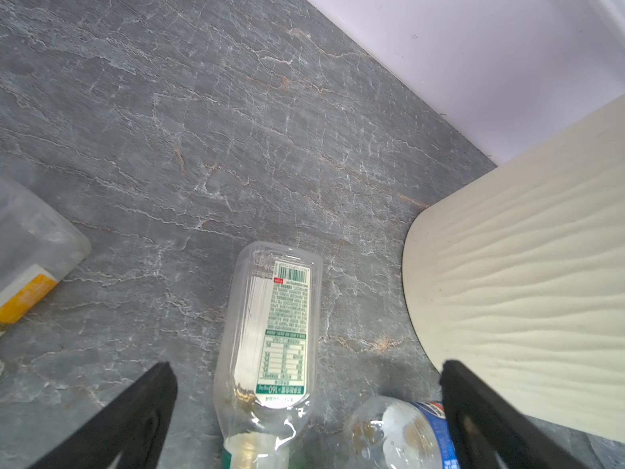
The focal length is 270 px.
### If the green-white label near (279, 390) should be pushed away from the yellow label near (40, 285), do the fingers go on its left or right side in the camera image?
left

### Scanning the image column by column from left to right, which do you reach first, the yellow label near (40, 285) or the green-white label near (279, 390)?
the yellow label

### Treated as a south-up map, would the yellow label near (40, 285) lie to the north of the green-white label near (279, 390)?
no

